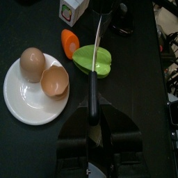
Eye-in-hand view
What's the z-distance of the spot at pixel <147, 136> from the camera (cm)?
Estimated at 25.7cm.
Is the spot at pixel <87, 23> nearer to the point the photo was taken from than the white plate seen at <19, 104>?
No
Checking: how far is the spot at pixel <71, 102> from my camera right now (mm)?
Roughly 222mm.
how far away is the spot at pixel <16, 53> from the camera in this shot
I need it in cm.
Estimated at 21.7cm.
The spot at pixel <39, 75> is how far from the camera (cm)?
Around 19.1cm.
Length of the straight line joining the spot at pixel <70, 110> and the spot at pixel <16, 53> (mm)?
I'd say 139mm.
